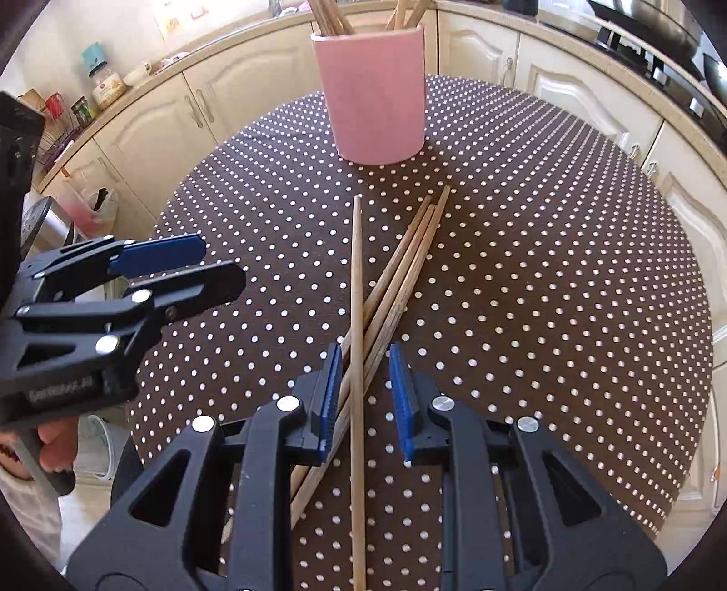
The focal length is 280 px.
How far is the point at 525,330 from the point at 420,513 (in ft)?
0.367

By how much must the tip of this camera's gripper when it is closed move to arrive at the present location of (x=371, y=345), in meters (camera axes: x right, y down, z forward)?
(0.002, -0.003, 0.011)

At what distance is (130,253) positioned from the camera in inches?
4.14

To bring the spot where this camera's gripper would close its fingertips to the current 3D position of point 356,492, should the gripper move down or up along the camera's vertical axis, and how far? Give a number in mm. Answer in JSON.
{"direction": "down", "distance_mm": 63}

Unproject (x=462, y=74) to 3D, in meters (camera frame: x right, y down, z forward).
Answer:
(0.328, -0.690, 0.709)

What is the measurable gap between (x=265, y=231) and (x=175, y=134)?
903 millimetres

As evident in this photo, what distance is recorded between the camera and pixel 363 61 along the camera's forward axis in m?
0.136

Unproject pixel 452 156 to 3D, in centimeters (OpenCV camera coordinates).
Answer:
(7.2, -10.1, 20.6)

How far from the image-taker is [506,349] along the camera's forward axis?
0.434ft

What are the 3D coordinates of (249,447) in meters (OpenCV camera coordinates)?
(-0.029, 0.042, 0.056)

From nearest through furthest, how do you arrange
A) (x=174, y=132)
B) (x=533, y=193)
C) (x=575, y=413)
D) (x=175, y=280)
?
1. (x=175, y=280)
2. (x=575, y=413)
3. (x=533, y=193)
4. (x=174, y=132)

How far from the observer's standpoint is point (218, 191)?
0.224 meters

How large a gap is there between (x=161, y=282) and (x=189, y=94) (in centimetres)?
93.4

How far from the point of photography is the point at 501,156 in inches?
7.92

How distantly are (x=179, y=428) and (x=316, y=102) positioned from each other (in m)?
0.353

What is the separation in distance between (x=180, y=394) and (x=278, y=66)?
36.26 inches

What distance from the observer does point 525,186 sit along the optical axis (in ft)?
0.601

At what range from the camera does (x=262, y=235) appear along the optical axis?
0.613 ft

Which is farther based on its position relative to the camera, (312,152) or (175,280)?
(312,152)

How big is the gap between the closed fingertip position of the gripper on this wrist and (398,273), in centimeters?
5.3

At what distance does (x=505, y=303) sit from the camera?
14.5cm

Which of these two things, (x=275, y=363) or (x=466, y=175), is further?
(x=466, y=175)

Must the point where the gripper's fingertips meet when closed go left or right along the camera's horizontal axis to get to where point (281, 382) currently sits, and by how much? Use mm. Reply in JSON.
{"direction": "left", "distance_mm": 45}

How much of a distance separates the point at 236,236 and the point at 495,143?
9.12 inches

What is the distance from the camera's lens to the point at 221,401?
0.132 meters

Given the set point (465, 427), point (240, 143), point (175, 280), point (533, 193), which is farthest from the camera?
point (240, 143)

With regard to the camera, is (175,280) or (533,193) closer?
(175,280)
